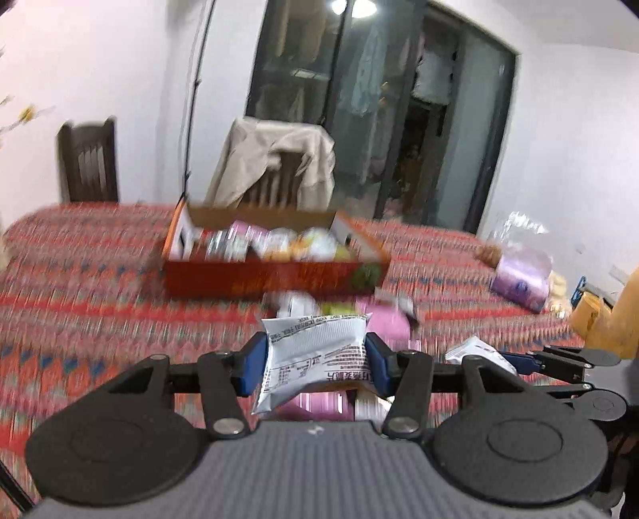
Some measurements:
**Question:** What is the distance between the spot at (308, 247) and the spot at (480, 185), measured point to point?
A: 258.1 cm
B: 428.2 cm
**Answer:** A: 258.1 cm

**Question:** Estimate depth: the white snack packet at (315, 359).
A: 1.9 cm
B: 3.7 cm
C: 7.1 cm
D: 13.6 cm
**Answer:** D: 13.6 cm

**Question:** Work out whether the spot at (181, 359) or the spot at (308, 247) is the more distant one.
A: the spot at (308, 247)
B: the spot at (181, 359)
**Answer:** A: the spot at (308, 247)

**Question:** Compare the depth of the spot at (104, 250) and the spot at (364, 191). Which is farther?
A: the spot at (364, 191)
B: the spot at (104, 250)
**Answer:** A: the spot at (364, 191)

**Question:** Where along the depth axis is the spot at (480, 185), counting from the camera?
A: 245.2 cm
B: 123.0 cm
**Answer:** A: 245.2 cm

**Question:** I'd like to know which is nearer the camera: the spot at (372, 169) or the spot at (463, 478).
A: the spot at (372, 169)
B: the spot at (463, 478)
**Answer:** B: the spot at (463, 478)

